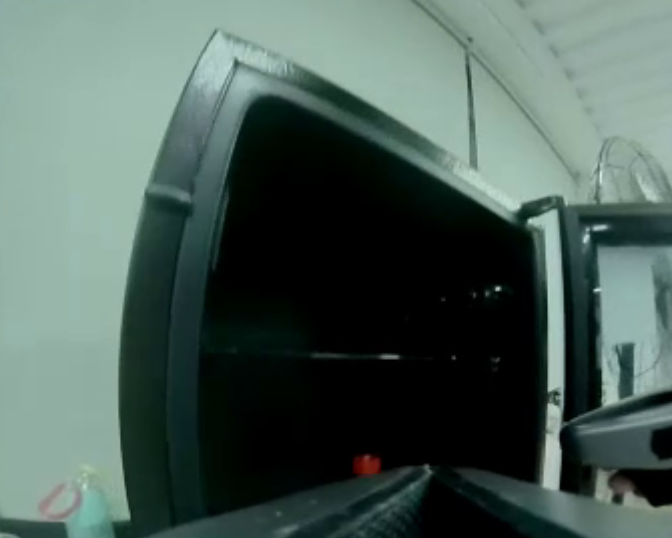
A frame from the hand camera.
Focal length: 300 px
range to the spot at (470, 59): 154.5cm.
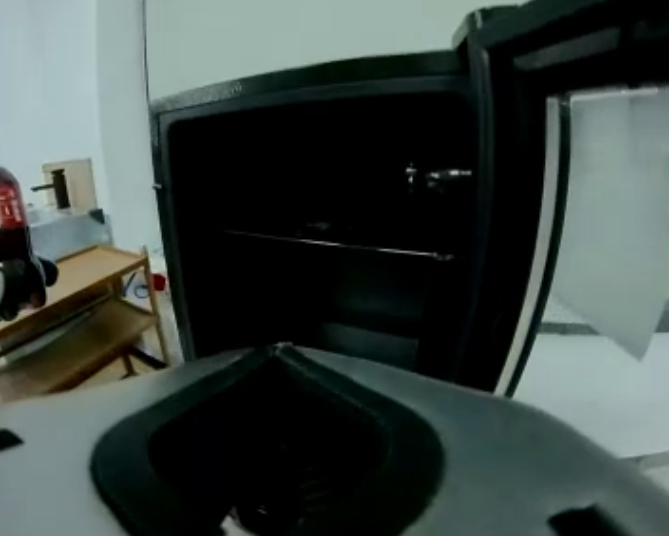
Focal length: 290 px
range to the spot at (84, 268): 67.4cm.
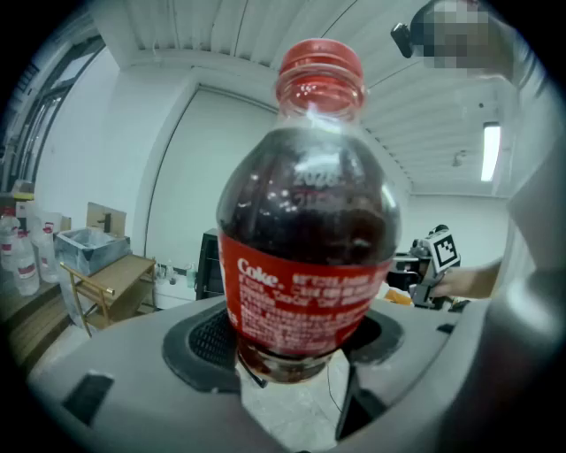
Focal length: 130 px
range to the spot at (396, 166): 210.0cm.
